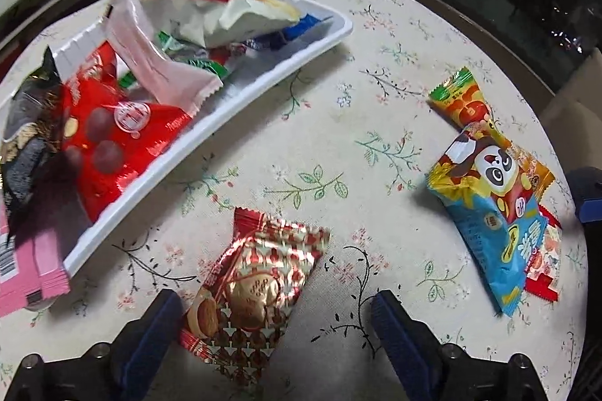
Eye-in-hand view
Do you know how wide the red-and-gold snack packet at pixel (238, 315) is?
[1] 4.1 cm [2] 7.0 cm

[1]

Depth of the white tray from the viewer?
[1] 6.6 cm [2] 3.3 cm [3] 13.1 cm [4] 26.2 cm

[3]

